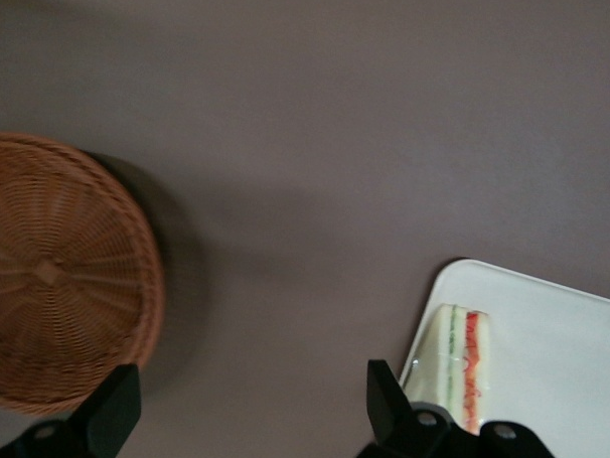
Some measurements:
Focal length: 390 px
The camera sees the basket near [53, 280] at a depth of 430 mm.
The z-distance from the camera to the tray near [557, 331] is 396 mm.
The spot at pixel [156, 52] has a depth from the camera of 401 mm.
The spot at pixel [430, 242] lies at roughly 399 mm from the camera.
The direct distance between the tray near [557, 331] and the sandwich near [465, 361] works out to 104 mm.
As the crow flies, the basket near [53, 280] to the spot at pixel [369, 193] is 358 mm.
